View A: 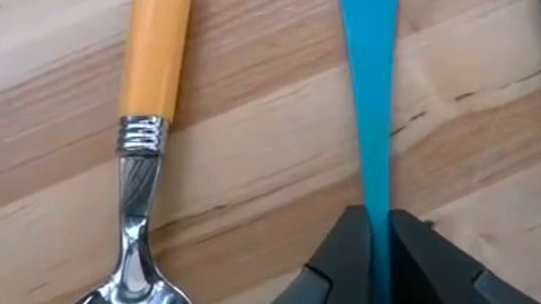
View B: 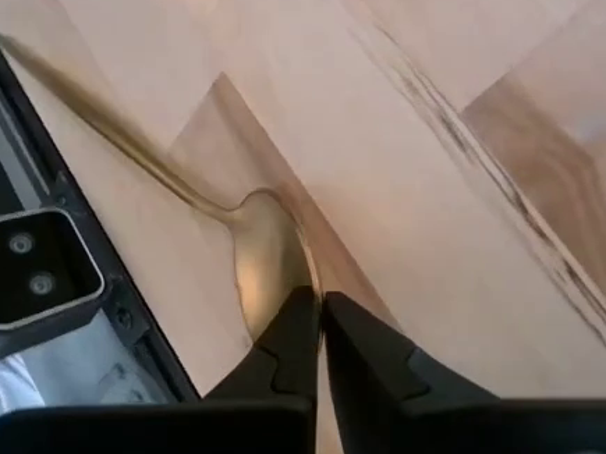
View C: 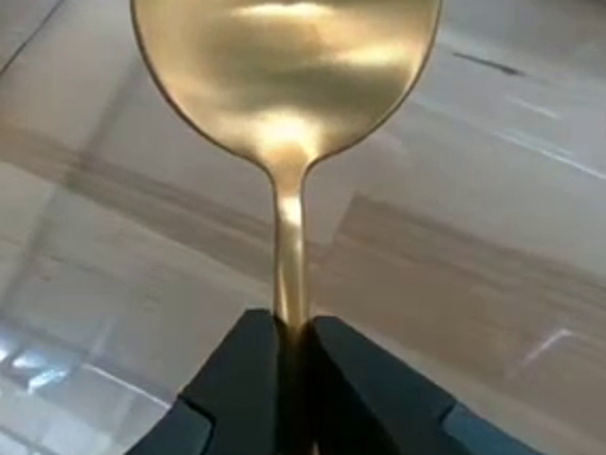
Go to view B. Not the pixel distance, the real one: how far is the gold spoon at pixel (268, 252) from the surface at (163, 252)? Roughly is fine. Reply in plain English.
About 6 cm, straight-line.

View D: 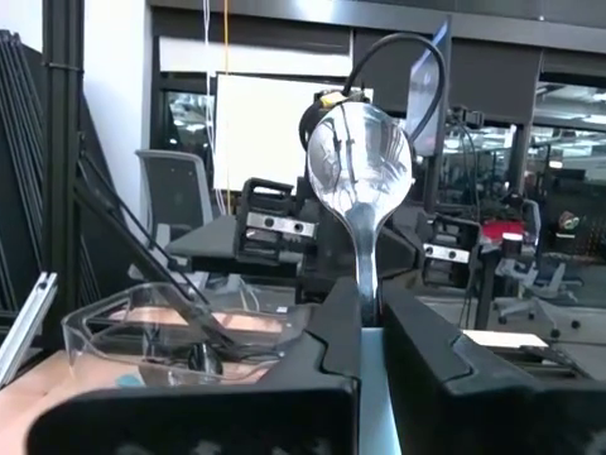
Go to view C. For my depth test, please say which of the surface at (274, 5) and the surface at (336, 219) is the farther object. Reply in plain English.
The surface at (336, 219), I'd say.

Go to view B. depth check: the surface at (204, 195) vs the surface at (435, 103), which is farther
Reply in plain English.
The surface at (204, 195) is deeper.

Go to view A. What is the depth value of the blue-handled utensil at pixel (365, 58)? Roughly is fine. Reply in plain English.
Close to 12 cm.

